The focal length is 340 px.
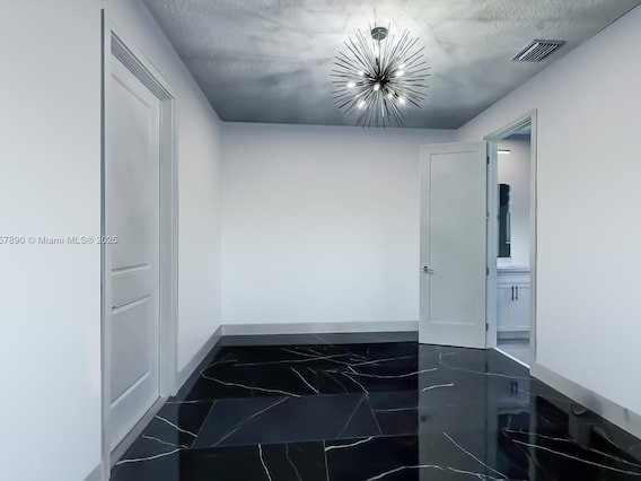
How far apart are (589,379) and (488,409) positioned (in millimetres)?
782

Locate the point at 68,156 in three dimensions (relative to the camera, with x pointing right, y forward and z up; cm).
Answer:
(-110, 154, 37)

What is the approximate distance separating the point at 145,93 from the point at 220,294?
101 inches

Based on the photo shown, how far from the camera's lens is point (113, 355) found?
2084 mm

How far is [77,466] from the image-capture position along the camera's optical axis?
160 centimetres

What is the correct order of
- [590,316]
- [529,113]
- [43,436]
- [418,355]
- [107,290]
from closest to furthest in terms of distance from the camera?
[43,436] → [107,290] → [590,316] → [529,113] → [418,355]

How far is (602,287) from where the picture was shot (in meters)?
2.36

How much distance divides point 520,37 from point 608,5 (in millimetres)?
501

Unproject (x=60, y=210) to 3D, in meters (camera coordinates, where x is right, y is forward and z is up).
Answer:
(-1.11, 1.51, 0.13)

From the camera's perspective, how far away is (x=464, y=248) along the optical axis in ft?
12.8

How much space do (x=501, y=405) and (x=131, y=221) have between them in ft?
9.78

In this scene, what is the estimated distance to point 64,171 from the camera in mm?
1524

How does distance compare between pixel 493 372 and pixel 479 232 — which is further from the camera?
pixel 479 232

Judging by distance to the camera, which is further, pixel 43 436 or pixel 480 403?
pixel 480 403

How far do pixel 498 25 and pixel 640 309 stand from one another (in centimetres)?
209

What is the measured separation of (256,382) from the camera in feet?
10.1

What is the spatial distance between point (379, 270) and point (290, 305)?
4.15 feet

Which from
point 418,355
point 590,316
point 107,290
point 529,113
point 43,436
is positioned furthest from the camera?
point 418,355

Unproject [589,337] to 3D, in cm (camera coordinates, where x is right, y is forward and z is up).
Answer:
(201, 247, -72)

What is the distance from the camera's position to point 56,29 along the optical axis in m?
1.48

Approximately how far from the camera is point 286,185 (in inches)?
175

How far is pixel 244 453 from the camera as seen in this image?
206 cm

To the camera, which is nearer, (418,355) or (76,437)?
(76,437)
